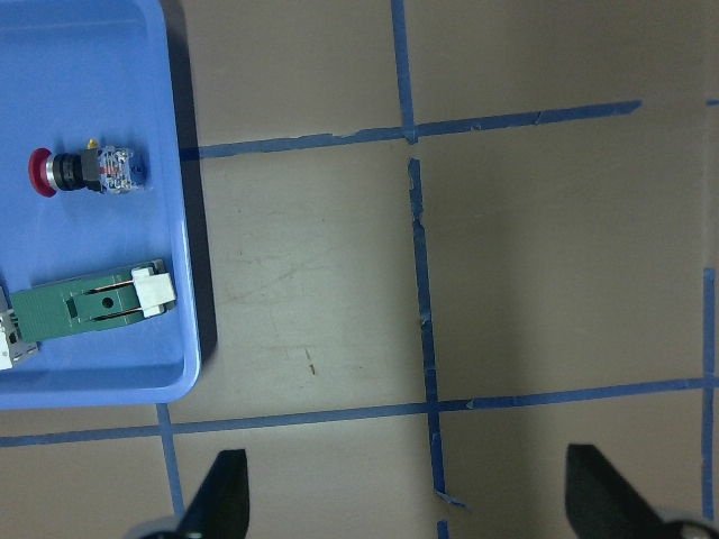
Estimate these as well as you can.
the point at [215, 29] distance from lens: 40.9 cm
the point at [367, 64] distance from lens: 41.1 cm
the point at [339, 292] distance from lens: 44.3 cm
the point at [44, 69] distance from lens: 41.6 cm
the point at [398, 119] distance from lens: 41.8 cm
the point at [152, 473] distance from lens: 47.5 cm
